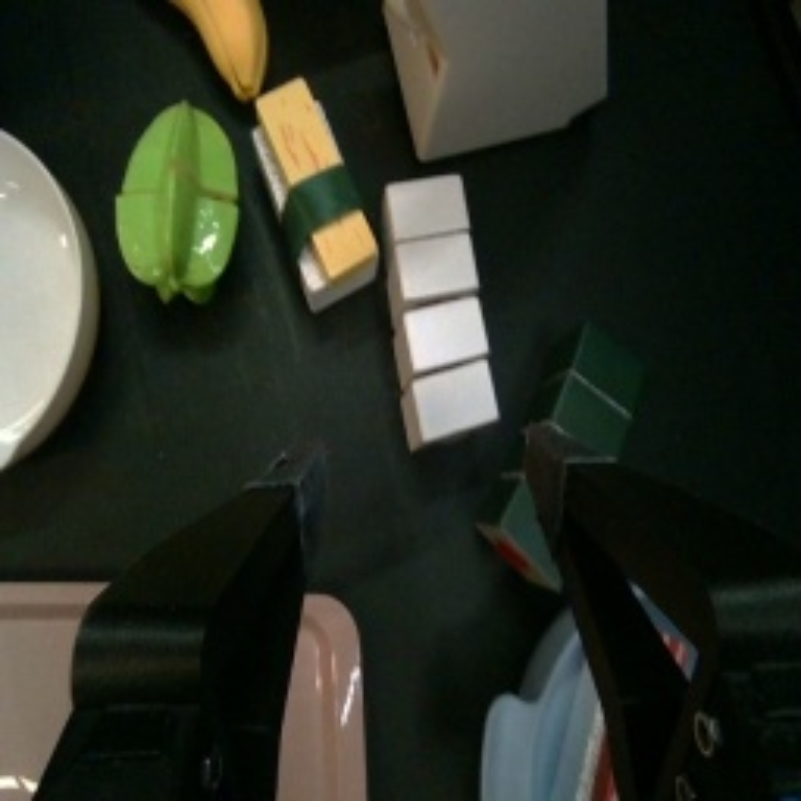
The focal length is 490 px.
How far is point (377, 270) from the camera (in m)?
0.250
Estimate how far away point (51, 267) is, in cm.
22.3
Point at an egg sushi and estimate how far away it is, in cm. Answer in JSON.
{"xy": [308, 189], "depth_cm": 22.0}
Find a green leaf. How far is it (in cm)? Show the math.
Location: (176, 195)
Edge pixels: (117, 201), (236, 201)
Span in the image = 236 − 117 = 119 px
Actual span ≈ 4.8 cm
Distance = focal length × actual span / span in the image = 490 × 4.8 / 119 = 19.8 cm
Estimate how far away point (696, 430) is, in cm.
26.5
